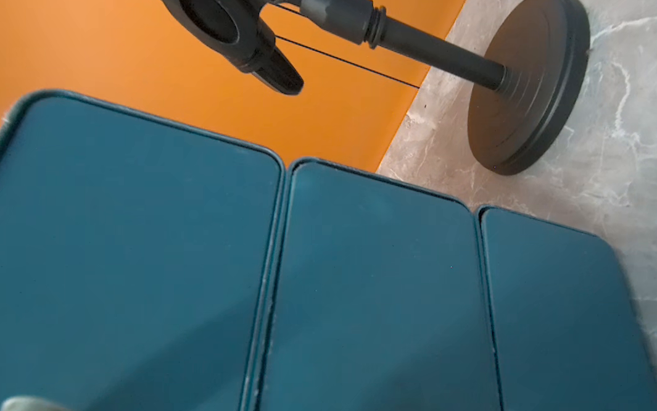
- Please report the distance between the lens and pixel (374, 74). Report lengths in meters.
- Roughly 0.563 m from the viewpoint.
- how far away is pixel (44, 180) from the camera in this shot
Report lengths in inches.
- I'd estimate 4.9 in.
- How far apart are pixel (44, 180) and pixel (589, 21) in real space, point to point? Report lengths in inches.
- About 10.5 in.
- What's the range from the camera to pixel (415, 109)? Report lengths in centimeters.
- Around 52.3 cm.
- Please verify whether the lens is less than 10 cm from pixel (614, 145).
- Nope.
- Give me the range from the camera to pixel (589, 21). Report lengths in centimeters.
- That's 22.8 cm.
